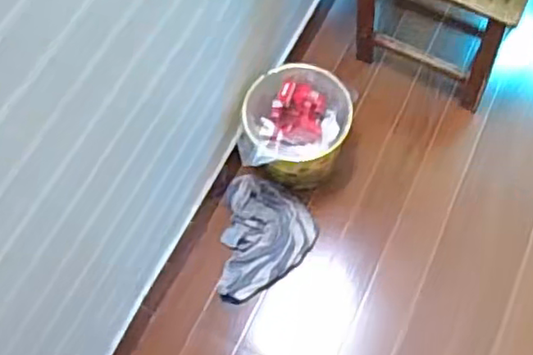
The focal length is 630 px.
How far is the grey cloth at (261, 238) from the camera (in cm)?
142.1
